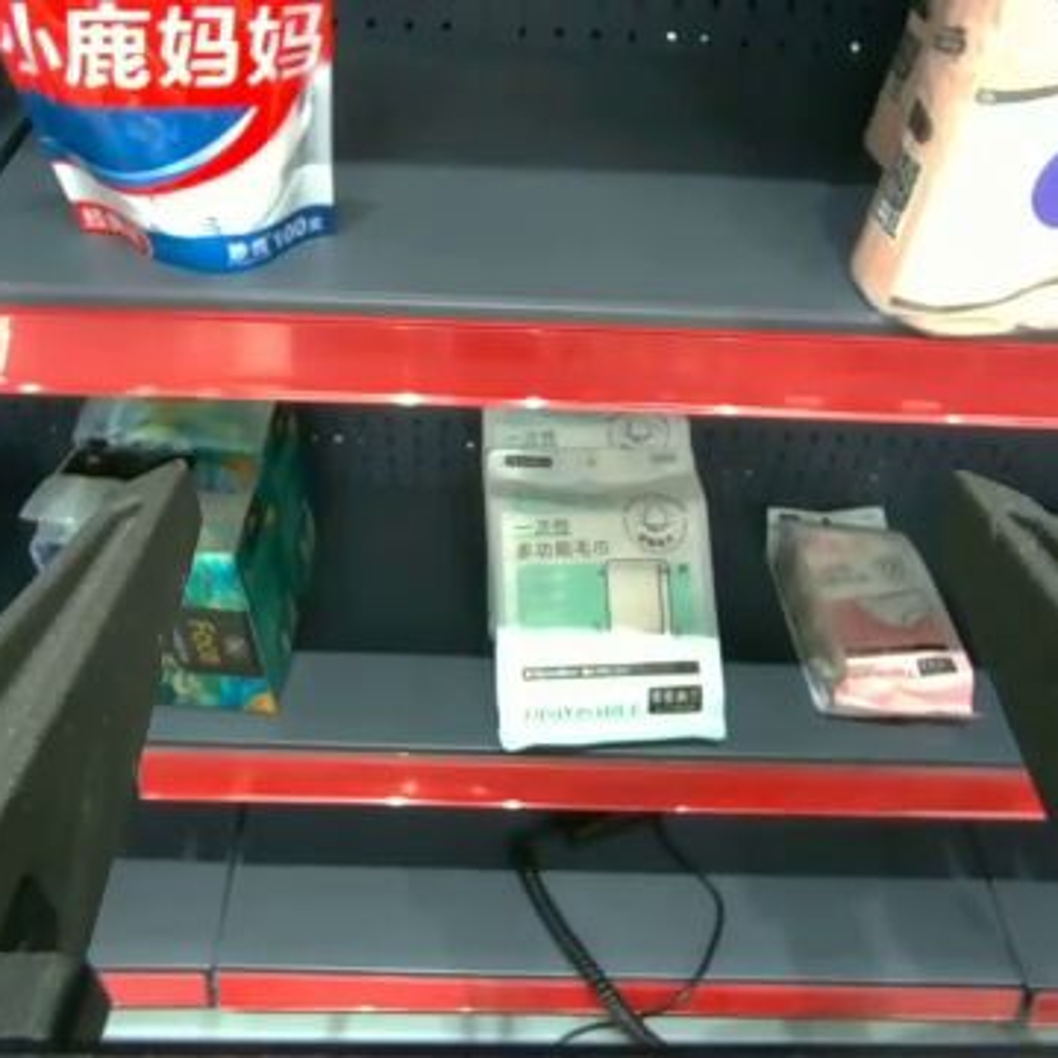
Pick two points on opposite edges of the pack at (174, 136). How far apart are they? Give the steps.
Physical size ≈ 12.6 cm
Edge pixels: (39, 136), (330, 136)
Size in the image = 330 - 39 = 291 px
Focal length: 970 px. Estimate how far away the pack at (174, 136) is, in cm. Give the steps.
Depth = focal length * physical size / size in the image = 970 * 12.6 / 291 = 42.0 cm
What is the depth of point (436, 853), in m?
1.007
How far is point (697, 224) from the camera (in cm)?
49.0
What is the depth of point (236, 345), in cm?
42.8
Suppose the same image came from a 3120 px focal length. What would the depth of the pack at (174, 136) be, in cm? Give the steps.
Depth = focal length * physical size / size in the image = 3120 * 12.6 / 291 = 135.1 cm
